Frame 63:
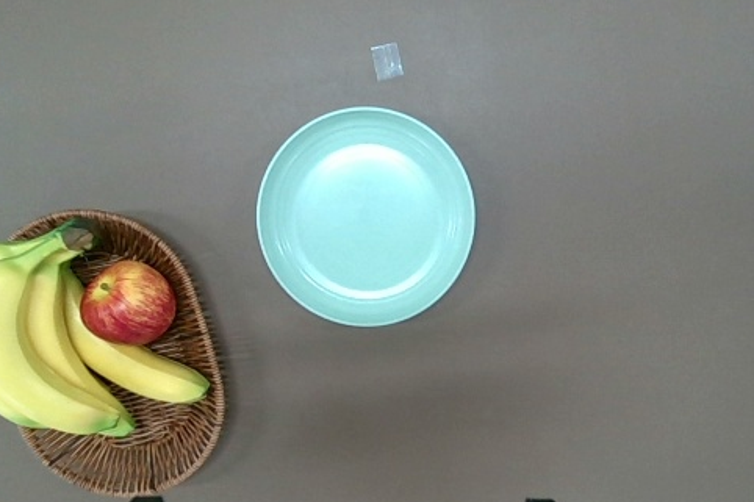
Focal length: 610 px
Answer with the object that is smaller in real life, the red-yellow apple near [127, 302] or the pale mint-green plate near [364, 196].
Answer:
the red-yellow apple
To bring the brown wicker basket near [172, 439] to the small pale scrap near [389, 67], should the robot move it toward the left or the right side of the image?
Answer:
right
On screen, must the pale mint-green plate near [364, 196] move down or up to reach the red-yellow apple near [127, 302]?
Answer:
down
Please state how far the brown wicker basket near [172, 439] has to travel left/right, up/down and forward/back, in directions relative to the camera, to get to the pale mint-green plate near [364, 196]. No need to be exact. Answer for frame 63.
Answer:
19 centimetres to the right, 24 centimetres up and 4 centimetres back
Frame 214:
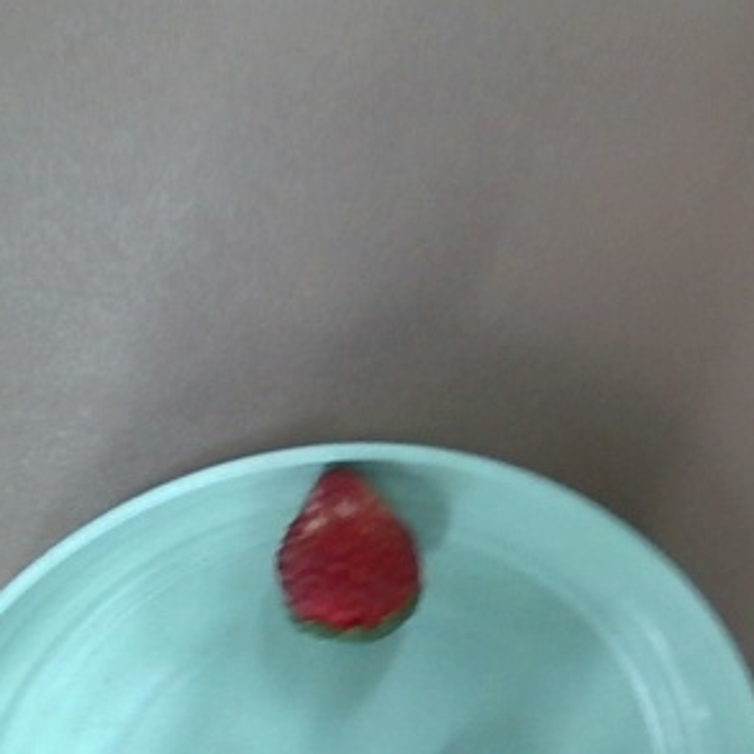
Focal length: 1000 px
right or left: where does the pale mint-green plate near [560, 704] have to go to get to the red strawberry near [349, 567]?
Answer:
left
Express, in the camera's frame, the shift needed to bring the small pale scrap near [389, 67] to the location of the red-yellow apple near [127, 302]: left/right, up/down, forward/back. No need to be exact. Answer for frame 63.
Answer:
22 centimetres to the left, 21 centimetres down and 3 centimetres back
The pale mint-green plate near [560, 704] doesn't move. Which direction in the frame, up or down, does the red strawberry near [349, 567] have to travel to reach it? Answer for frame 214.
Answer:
down
